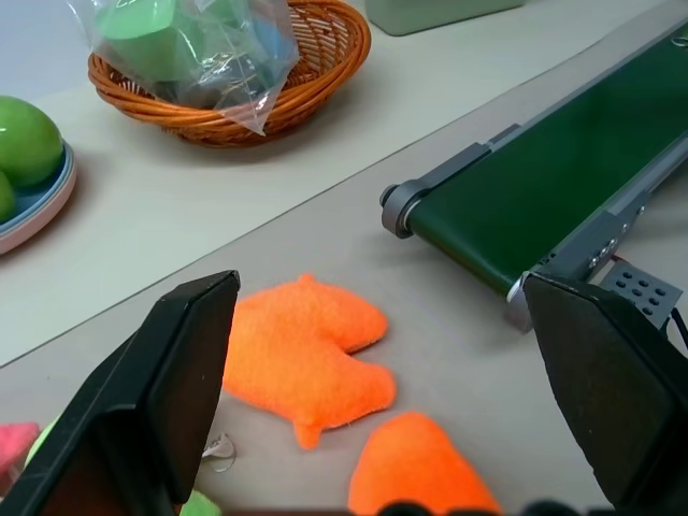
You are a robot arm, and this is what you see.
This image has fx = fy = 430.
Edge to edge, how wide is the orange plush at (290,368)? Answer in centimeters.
10.0
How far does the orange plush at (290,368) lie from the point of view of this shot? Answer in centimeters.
22.5
